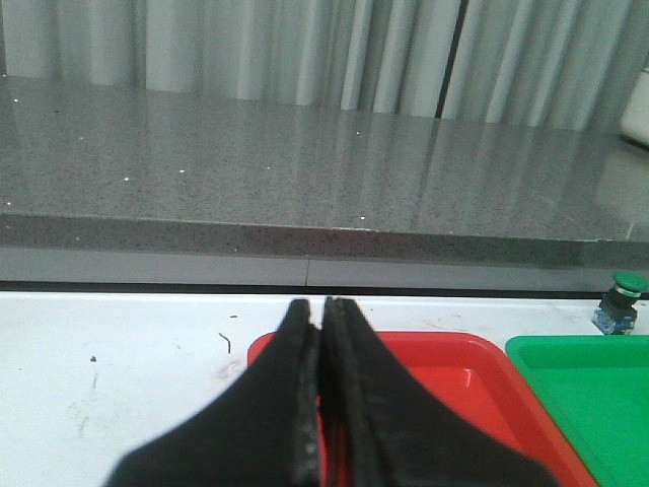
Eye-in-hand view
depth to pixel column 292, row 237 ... 58.9cm.
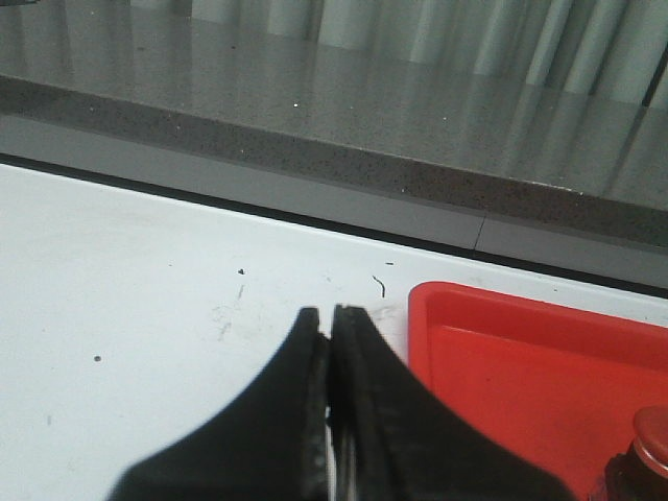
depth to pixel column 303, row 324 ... 11.2cm.
